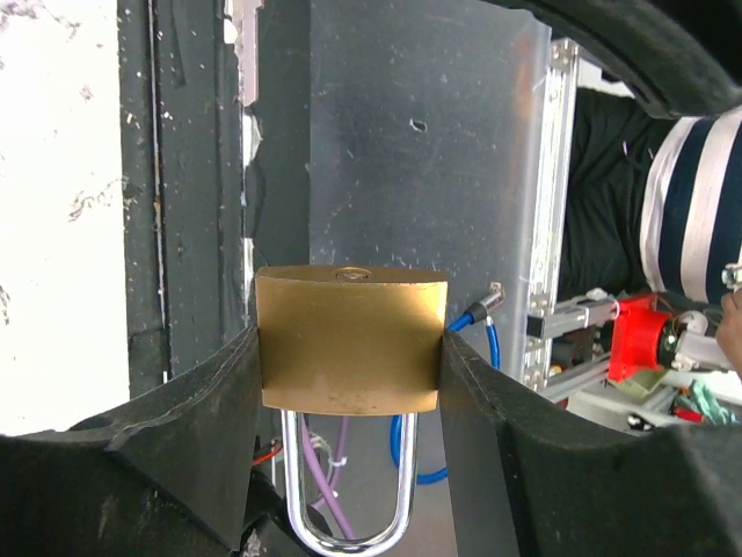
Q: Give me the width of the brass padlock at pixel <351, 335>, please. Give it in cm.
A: 5.4 cm
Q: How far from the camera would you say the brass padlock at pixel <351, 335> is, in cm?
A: 13.1 cm
